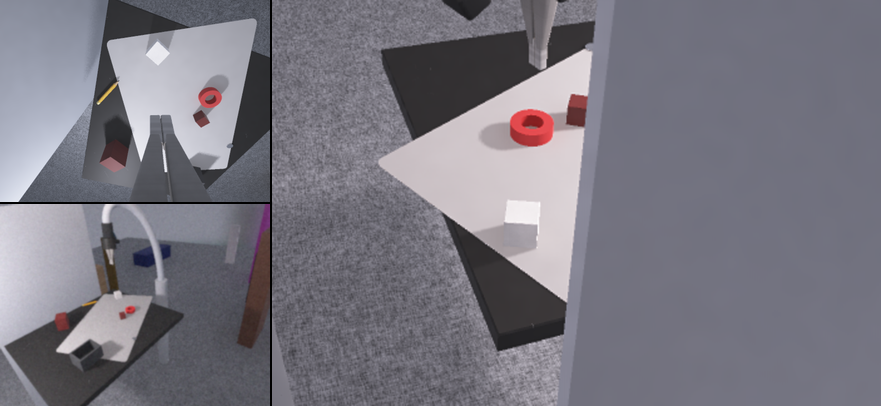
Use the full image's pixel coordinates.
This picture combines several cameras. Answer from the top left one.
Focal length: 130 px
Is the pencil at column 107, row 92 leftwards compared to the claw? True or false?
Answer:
true
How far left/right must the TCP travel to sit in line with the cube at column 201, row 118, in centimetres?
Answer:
right: 14.1 centimetres
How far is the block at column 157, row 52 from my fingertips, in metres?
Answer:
about 0.196 metres
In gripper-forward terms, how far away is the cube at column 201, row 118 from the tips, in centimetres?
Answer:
about 20.4 centimetres
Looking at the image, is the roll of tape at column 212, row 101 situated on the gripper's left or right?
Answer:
right
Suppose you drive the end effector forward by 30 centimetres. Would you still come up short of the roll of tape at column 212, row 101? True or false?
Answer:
false
